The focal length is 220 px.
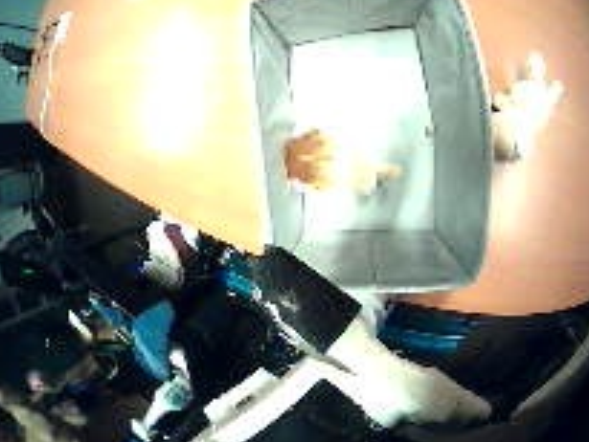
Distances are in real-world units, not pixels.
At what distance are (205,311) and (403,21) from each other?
825 millimetres

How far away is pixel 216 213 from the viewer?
44.7 cm

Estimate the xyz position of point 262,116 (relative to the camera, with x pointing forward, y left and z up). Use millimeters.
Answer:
(213, 31, 113)

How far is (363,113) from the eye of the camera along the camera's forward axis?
0.312 m

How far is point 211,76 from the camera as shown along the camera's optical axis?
0.351 m

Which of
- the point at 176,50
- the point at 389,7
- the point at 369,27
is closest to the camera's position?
the point at 389,7

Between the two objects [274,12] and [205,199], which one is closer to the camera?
[274,12]

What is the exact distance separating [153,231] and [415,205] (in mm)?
1295

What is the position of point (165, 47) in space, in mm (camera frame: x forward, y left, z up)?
(350, 308, 422)

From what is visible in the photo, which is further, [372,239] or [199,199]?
[199,199]

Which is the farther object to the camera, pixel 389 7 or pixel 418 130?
pixel 418 130

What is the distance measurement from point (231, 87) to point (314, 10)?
22.7cm

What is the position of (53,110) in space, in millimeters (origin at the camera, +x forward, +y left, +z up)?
(583, 1303, 524)

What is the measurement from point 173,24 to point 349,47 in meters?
0.438

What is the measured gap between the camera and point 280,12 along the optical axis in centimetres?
18.6

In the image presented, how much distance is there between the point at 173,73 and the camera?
36.7 cm

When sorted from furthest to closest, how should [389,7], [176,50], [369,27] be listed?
[176,50] → [369,27] → [389,7]

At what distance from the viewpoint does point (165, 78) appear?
377 mm

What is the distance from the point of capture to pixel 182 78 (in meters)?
0.367

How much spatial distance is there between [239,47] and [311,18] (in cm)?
18.6

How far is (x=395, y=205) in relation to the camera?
350 mm

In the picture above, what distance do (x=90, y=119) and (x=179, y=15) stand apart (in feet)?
1.738

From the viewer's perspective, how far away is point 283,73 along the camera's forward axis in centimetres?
27.4
